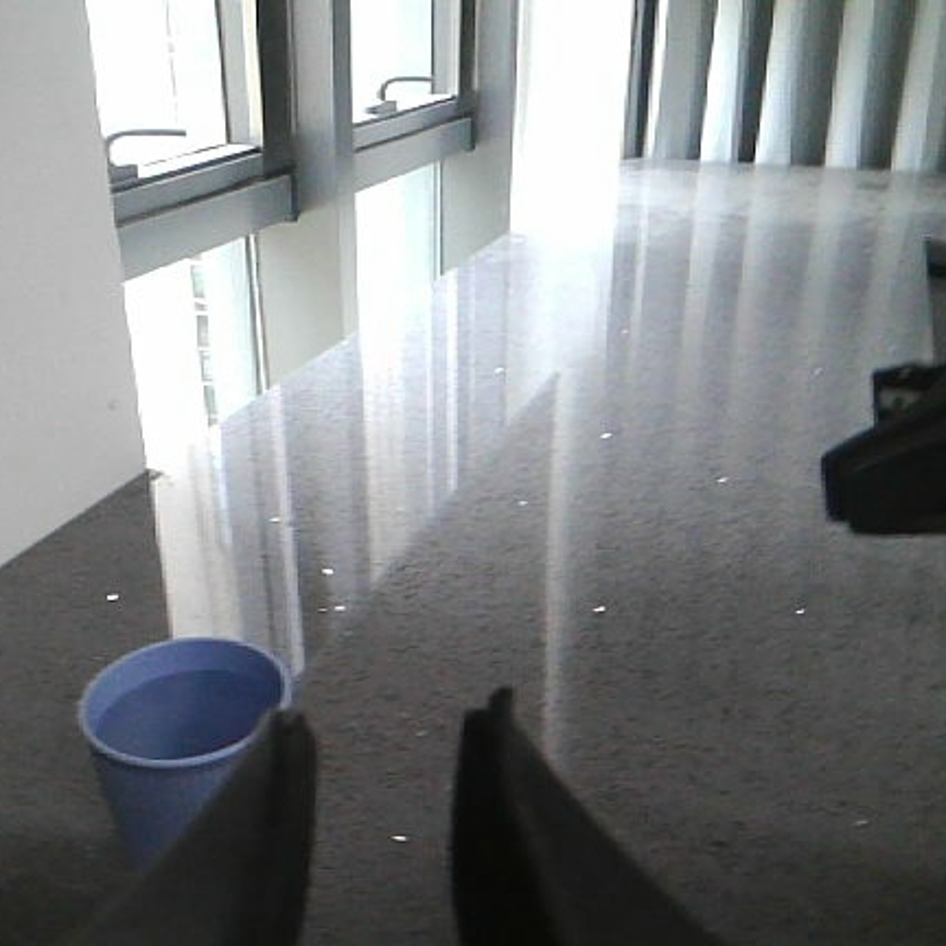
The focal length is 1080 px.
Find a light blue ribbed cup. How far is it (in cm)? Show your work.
Location: (171, 717)
Endpoints: (105, 793), (235, 639)
Span in the image = √((235 − 105)² + (793 − 639)²) = 202 px
Real span ≈ 8.2 cm
Distance = focal length × real span ÷ span in the image = 1080 × 8.2 ÷ 202 = 43.8 cm
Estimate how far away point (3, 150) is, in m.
0.684
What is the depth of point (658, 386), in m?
1.047
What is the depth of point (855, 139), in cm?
226.5
